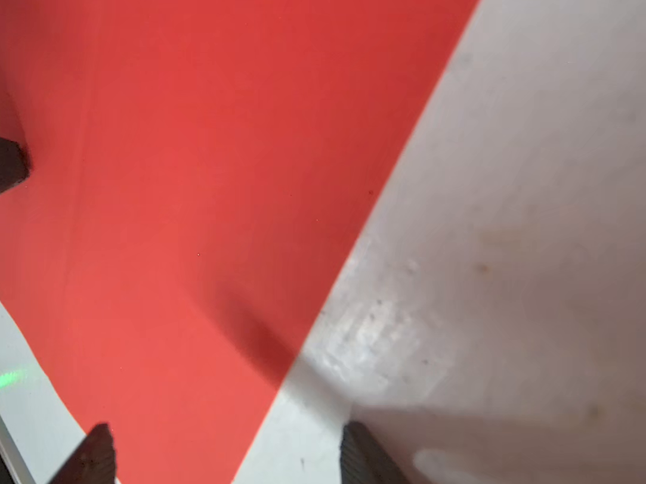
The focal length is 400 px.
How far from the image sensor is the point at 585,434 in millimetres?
81

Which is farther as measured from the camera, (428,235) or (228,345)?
(228,345)

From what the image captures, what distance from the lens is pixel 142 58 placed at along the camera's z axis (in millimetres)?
109

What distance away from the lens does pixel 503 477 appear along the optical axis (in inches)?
3.50

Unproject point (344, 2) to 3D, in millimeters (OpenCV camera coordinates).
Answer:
(4, -45, 81)

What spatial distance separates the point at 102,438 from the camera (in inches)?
3.23

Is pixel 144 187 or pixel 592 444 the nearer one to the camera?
pixel 592 444

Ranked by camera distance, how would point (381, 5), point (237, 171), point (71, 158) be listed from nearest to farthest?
point (381, 5), point (237, 171), point (71, 158)

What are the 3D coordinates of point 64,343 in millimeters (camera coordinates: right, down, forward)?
(-122, 45, 171)

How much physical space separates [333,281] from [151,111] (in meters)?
0.07

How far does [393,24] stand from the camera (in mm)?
78

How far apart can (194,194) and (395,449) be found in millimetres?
78

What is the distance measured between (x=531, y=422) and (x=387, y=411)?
0.03m

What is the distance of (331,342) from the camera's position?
101 mm

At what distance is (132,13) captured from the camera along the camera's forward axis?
0.351 feet

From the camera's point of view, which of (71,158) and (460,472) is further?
(71,158)

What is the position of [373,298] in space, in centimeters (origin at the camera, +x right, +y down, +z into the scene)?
(1.0, 1.1, 9.3)

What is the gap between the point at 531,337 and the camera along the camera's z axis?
0.08 m

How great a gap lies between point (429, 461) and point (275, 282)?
49 mm

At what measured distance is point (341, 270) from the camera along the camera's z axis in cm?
9.6

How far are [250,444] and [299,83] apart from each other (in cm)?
9.7

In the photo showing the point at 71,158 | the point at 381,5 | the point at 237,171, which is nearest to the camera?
the point at 381,5

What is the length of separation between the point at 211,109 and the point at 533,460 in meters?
0.10
